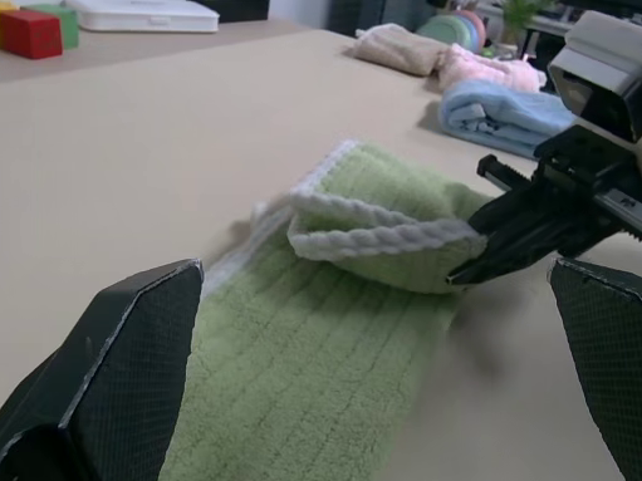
Input: What distance is pixel (620, 195) from the camera at, in centimetres?
Output: ~21.8 cm.
Input: Estimate depth: pixel (128, 329). (in centimetres)
Output: ~7.0 cm.
Input: is pixel (103, 480) behind pixel (437, 245) depth-wise
Write 1 for yes and 0 for no.
Output: 0
Input: Is pixel (641, 295) less than 4 cm away from where the picture was taken? Write 1 for yes and 0 for no.
Output: 0
Input: Tell me the distance from the viewpoint to pixel (152, 366). (in centimetres)
Output: ~7.7 cm.
Input: depth of pixel (407, 172)
(in centimetres)
Output: ~26.9 cm.
Input: If you stretched a string from pixel (152, 366) straight to pixel (641, 295), how long would it be, in centimetres?
Output: ~7.4 cm.
Input: Report the point-to-point distance between pixel (103, 480) and pixel (407, 172). (in centimetres)
Output: ~23.0 cm.
